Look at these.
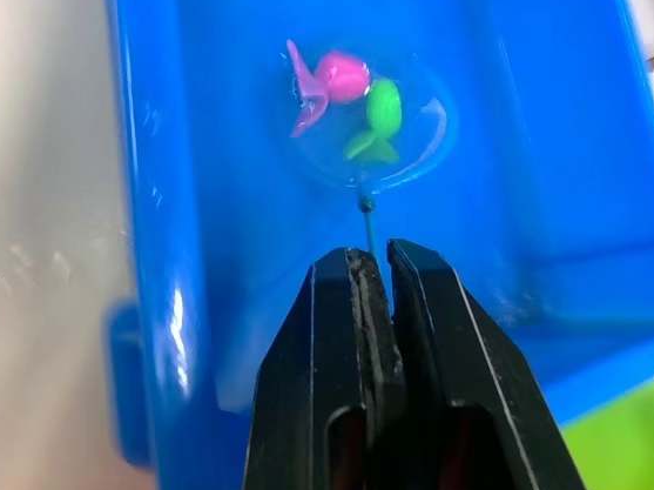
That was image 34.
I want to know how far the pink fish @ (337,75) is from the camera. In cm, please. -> 16.1cm.
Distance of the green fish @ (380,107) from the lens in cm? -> 16.6cm.
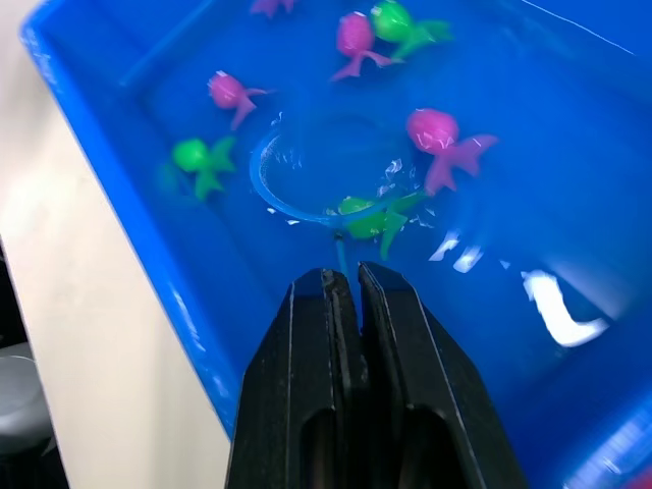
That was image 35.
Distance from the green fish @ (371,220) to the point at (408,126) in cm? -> 4.1cm.
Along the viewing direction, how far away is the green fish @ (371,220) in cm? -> 15.2cm.
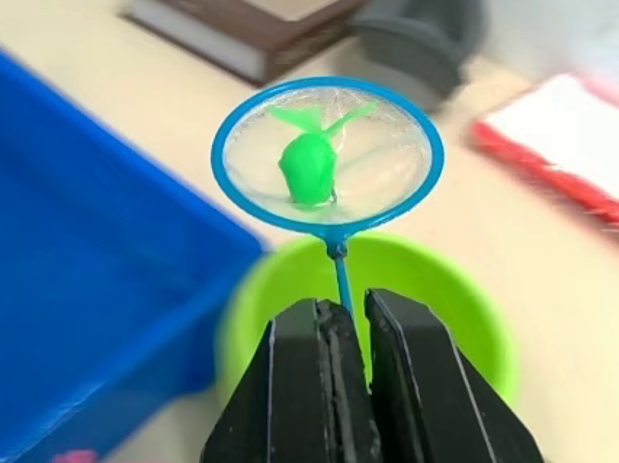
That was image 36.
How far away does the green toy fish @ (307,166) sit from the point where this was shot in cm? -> 17.6cm.
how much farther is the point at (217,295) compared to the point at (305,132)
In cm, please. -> 5.9cm.
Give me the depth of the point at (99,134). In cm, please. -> 29.5cm.
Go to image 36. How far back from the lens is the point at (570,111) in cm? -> 51.0cm.
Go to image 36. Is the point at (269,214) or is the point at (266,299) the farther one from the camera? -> The point at (266,299).
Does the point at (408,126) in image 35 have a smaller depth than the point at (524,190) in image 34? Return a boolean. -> True
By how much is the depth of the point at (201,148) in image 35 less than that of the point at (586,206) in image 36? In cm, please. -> 24.9cm.
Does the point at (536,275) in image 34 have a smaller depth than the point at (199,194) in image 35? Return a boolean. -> False
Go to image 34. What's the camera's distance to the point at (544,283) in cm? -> 20.5cm.
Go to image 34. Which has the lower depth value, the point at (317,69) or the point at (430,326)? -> The point at (430,326).
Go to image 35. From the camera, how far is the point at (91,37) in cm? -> 19.7cm.
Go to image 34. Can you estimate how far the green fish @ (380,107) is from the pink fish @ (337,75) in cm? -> 1.9cm.
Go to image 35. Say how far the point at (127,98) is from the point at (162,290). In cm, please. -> 15.0cm.
